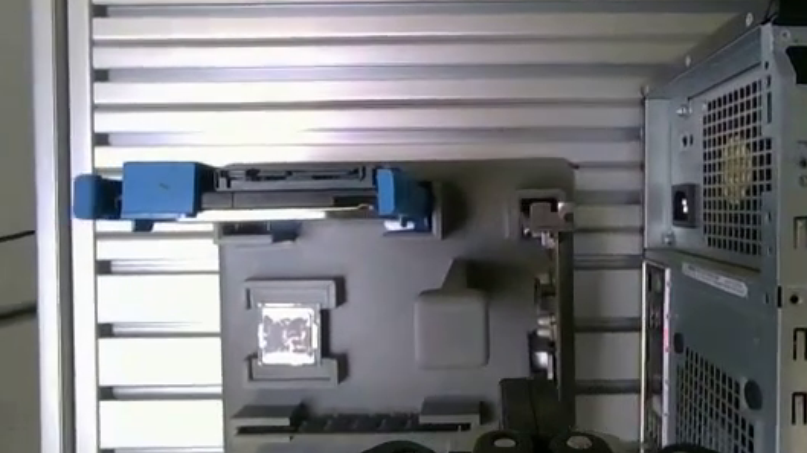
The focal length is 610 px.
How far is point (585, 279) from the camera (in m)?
0.374
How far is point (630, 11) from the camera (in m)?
0.371
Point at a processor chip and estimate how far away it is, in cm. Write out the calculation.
Location: (287, 327)
Endpoints: (258, 334), (319, 334)
Size in the image = 319 - 258 = 61 px
Real size ~ 3.6 cm
Depth = focal length * real size / size in the image = 610 * 3.6 / 61 = 36.0 cm
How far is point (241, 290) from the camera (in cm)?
36.0
